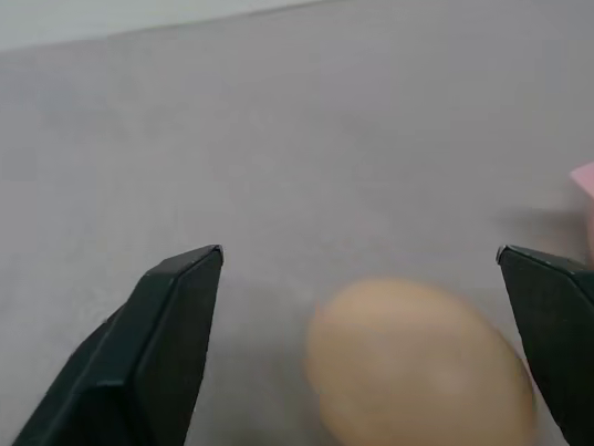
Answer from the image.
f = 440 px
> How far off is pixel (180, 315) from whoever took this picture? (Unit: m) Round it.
about 0.07 m
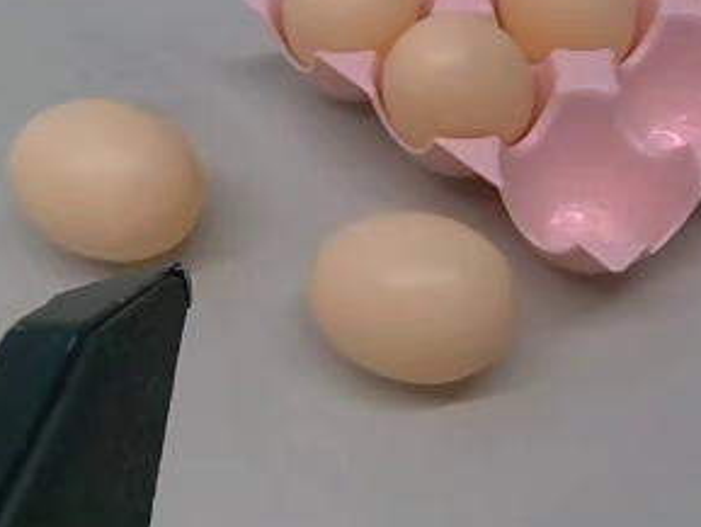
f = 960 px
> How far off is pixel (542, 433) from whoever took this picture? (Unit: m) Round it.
about 0.21 m
